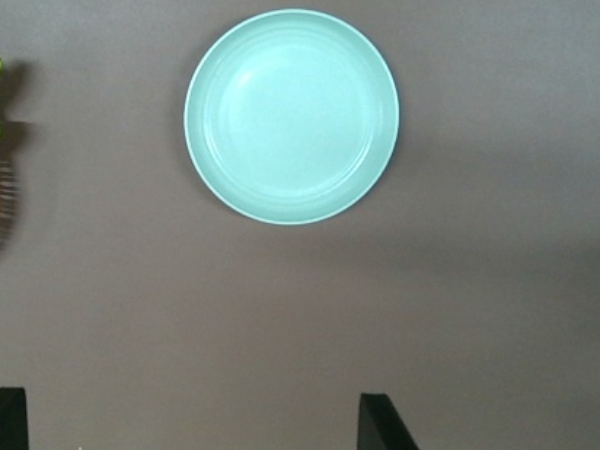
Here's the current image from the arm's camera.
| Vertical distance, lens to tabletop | 0.560 m |
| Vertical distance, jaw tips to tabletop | 0.417 m |
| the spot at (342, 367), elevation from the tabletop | 0.000 m |
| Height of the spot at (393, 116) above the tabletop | 0.019 m |
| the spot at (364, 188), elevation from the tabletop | 0.018 m |
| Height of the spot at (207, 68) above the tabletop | 0.019 m |
